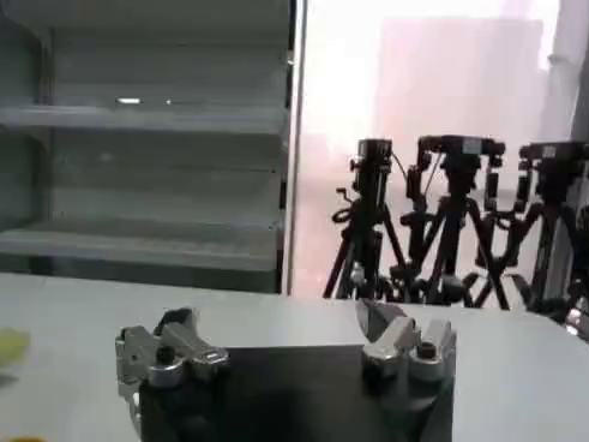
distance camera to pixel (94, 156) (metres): 1.4
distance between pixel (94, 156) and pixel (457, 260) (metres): 1.3
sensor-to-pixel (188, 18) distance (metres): 1.2
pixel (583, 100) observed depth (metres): 1.5
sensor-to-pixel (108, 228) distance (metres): 1.3
